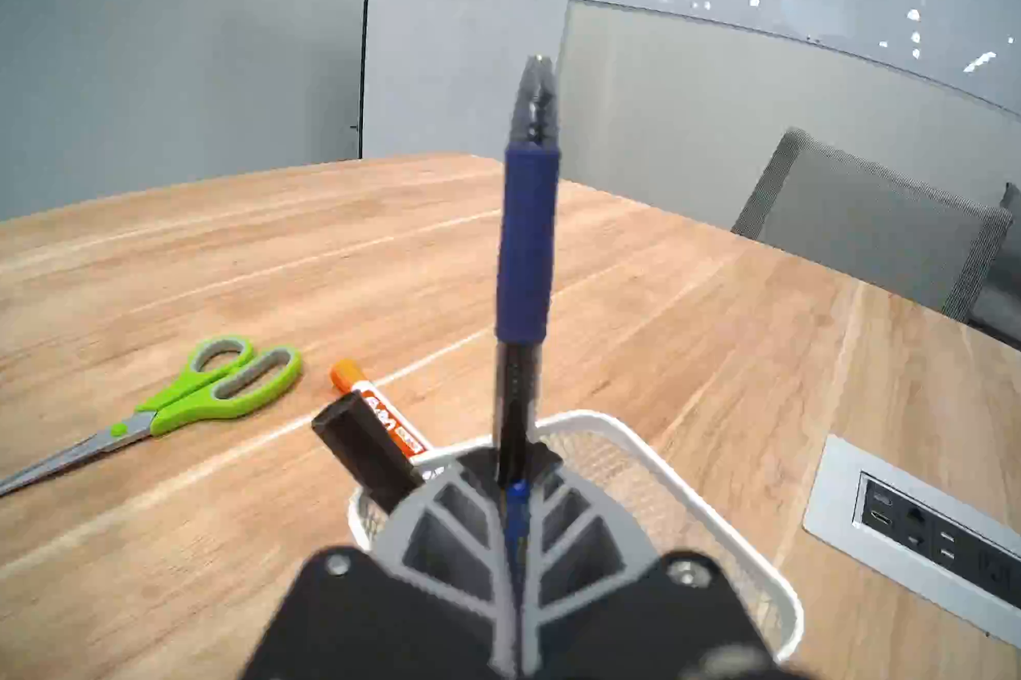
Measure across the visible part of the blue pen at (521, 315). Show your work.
Actual size ≈ 1.0 cm
Opposite edges: (496, 314), (547, 317)
Size in the image = sqrt((547 - 496)^2 + (317 - 314)^2) = 51 px
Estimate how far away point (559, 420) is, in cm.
16.9
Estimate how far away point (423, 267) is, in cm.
51.2
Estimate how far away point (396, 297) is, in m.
0.450
